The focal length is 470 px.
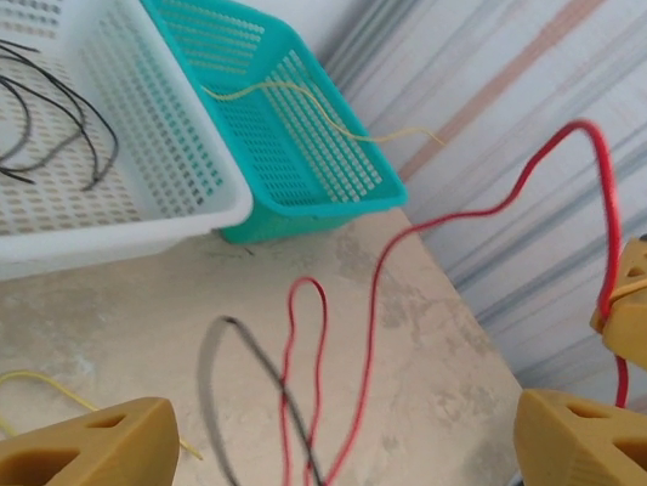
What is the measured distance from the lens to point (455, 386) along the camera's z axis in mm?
620

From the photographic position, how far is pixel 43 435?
7.7 centimetres

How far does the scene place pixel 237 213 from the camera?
0.400 m

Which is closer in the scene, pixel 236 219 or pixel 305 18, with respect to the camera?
pixel 236 219

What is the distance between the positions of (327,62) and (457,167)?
1.167 ft

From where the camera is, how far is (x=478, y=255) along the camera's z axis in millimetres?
814

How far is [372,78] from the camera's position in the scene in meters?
0.910

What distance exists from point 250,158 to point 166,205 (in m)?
0.194

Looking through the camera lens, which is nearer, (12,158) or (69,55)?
(12,158)

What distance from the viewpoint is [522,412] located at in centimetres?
9.0

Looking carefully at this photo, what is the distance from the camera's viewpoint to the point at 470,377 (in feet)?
2.143

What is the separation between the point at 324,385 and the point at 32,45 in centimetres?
47.3

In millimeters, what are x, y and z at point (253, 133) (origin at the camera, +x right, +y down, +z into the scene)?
(-99, -156, 673)

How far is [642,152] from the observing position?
646mm

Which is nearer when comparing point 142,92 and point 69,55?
point 142,92

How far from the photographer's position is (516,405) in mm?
683

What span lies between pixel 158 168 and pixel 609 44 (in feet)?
2.092

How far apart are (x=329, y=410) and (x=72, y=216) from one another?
300 mm

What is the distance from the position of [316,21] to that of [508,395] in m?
0.737

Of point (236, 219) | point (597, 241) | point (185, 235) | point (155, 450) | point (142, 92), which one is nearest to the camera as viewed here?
point (155, 450)

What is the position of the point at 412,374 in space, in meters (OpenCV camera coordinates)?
(0.110, 0.163, 0.582)

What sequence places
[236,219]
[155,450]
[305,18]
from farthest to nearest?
[305,18] → [236,219] → [155,450]

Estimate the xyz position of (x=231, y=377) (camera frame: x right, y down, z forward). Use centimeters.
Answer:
(-8.3, 12.1, 42.9)
